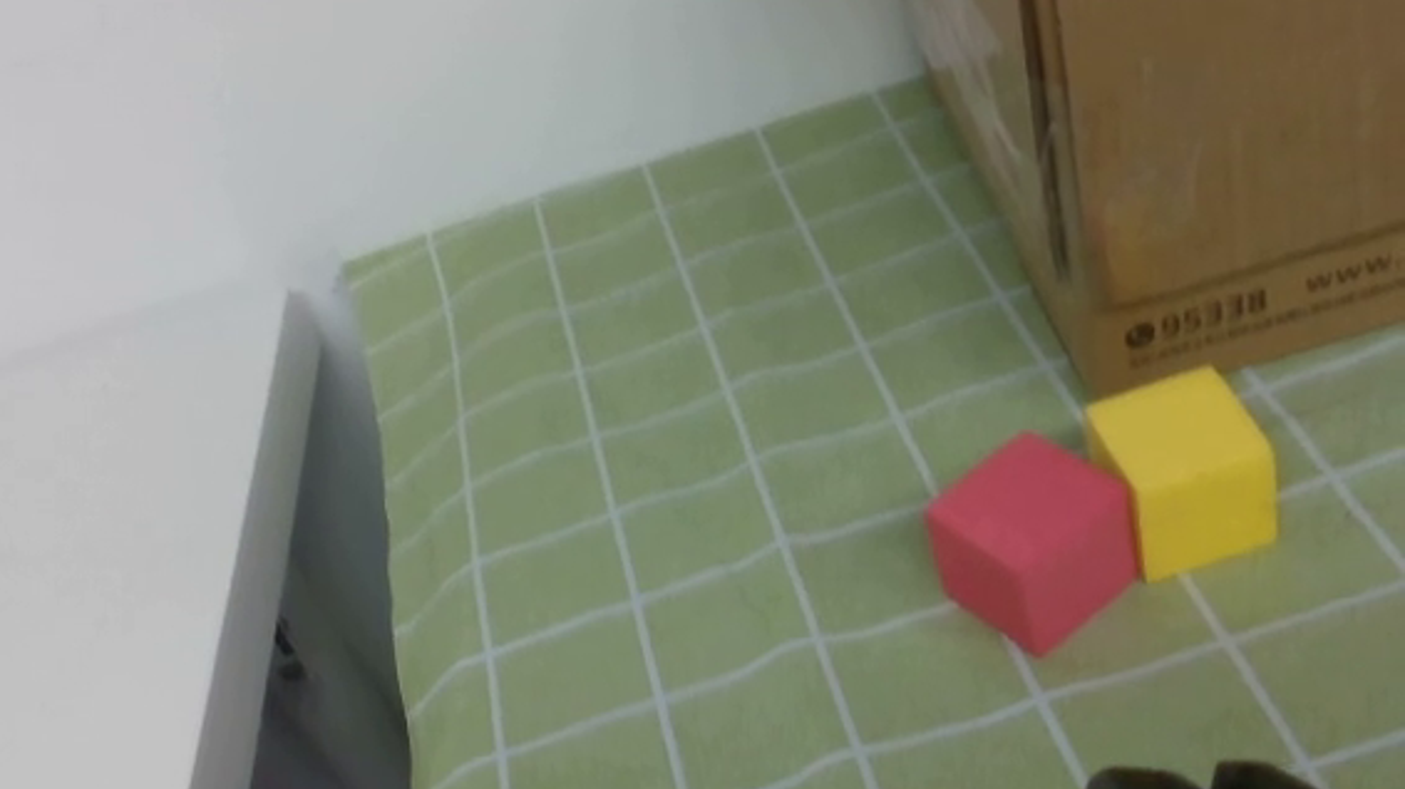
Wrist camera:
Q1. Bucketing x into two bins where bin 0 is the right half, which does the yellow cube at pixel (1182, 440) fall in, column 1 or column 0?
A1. column 0

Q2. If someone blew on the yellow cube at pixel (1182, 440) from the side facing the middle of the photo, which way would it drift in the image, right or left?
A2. right

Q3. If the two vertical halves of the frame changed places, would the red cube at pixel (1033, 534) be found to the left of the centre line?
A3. yes

